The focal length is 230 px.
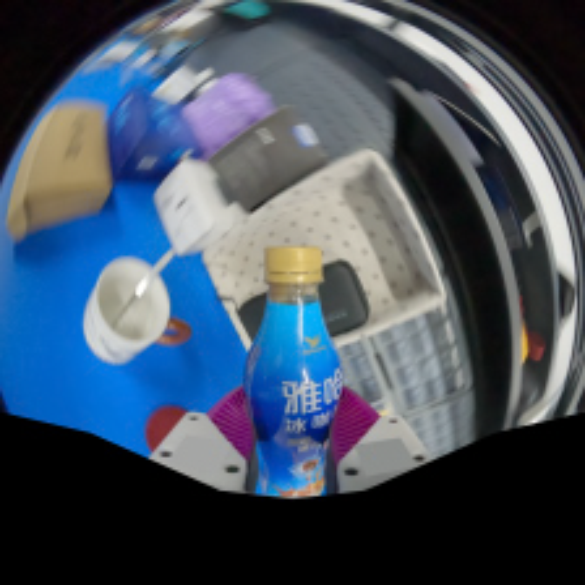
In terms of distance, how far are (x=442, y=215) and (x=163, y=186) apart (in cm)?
55.8

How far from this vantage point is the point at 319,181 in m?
0.312

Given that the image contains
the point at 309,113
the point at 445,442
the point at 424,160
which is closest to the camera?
the point at 424,160

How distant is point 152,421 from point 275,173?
1.403ft

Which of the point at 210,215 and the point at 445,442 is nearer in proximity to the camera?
the point at 210,215

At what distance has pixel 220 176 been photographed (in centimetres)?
37.7

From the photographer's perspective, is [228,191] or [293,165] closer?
[293,165]

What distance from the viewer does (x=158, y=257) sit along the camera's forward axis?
0.312 metres

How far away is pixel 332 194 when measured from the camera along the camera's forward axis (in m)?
0.374

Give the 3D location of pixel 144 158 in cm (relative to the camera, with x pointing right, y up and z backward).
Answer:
(-24.4, 21.8, -26.1)

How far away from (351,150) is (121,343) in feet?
2.011

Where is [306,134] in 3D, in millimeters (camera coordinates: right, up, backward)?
(22, 271, -327)

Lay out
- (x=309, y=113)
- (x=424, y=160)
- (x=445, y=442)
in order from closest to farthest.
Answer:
1. (x=424, y=160)
2. (x=445, y=442)
3. (x=309, y=113)

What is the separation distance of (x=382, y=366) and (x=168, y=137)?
23.32 inches

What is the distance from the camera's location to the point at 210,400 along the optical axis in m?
0.288

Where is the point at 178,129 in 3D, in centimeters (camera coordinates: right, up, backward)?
(-21.2, 29.8, -29.6)

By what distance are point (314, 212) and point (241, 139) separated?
196 mm

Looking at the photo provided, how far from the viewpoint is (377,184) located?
0.326 metres

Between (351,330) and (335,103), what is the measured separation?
0.611 metres

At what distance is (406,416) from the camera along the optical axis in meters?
0.431

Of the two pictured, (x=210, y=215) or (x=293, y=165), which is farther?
(x=293, y=165)

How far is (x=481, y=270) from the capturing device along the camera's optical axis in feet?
0.927

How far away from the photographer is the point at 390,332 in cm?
41.5
